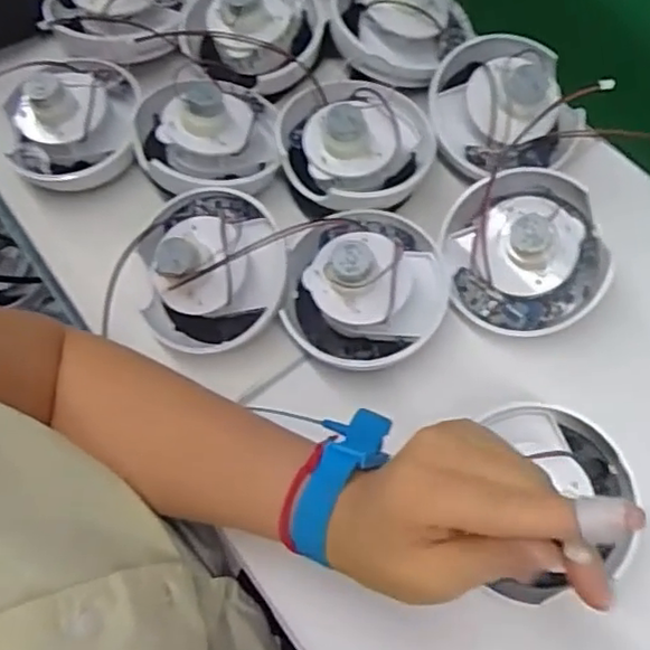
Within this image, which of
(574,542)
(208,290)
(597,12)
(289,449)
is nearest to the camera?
(574,542)

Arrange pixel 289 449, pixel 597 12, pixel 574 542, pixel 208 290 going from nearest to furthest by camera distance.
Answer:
1. pixel 574 542
2. pixel 289 449
3. pixel 208 290
4. pixel 597 12

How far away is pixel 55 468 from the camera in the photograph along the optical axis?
0.309 metres

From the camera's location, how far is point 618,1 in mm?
825

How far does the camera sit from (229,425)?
39.0 centimetres

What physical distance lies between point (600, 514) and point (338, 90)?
359 mm

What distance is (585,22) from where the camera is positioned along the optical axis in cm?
85.7

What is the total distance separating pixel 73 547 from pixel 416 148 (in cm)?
33.9

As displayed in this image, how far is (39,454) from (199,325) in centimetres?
18.4

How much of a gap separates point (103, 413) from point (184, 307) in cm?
9.2

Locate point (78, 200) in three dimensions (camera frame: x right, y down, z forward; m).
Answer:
(-0.180, -0.091, 0.528)

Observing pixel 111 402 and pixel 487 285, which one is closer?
pixel 111 402

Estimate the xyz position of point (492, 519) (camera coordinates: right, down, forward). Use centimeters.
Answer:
(6.1, 7.0, 25.8)

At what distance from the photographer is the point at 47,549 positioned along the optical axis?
0.968 ft

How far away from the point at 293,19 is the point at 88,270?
23.7 cm

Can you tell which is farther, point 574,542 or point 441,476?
point 441,476

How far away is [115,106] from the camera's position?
1.748ft

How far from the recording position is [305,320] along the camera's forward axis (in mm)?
476

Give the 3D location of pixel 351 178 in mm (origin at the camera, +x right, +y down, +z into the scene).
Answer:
(18, -97, 470)

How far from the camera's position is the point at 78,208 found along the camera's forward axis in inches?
20.83

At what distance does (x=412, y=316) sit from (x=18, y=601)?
0.858 ft

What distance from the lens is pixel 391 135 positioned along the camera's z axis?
0.473 metres
